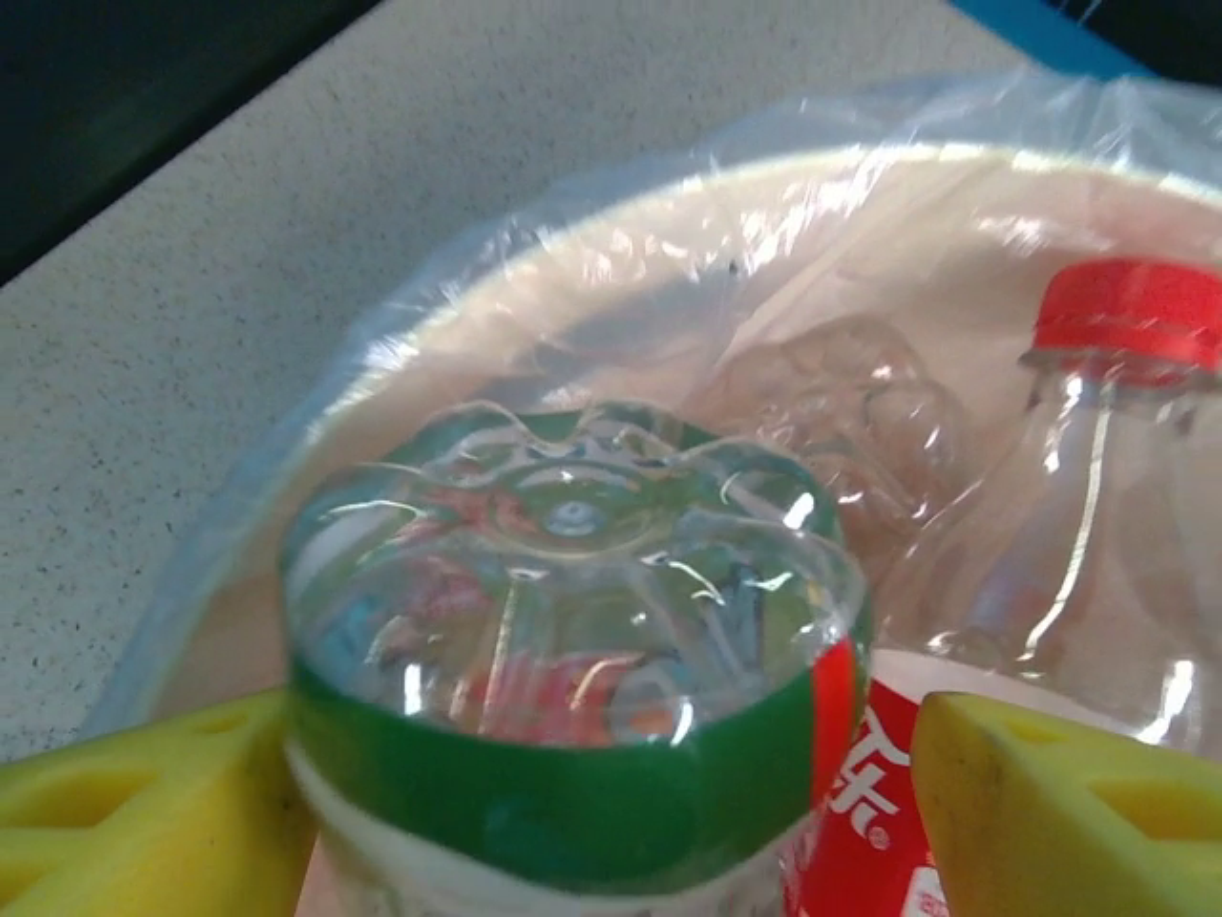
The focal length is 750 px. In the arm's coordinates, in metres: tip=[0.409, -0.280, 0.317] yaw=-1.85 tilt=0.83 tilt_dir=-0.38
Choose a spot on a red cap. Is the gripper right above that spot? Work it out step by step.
Red cap: at (1148, 306)
Spot straight below the gripper: (621, 730)
Offset right in the picture: about 0.092 m
Offset up in the picture: about 0.068 m
Picture right, in the arm's axes = (cos(yaw), sin(yaw)) = (cos(-1.85), sin(-1.85)) = (-0.276, -0.961)
Picture up, in the arm's axes = (-sin(yaw), cos(yaw)) = (0.961, -0.276)
Move = offset right * picture right + offset up * picture up = 0.092 * (-0.276, -0.961) + 0.068 * (0.961, -0.276) = (0.040, -0.107) m
Goal = tip + move = (0.409, -0.280) + (0.040, -0.107) = (0.449, -0.387) m
Length of the move = sqrt(0.040^2 + (-0.107)^2) = 0.114 m
Lined up (within 0.02 m)? 0.114 >= 0.02, so no
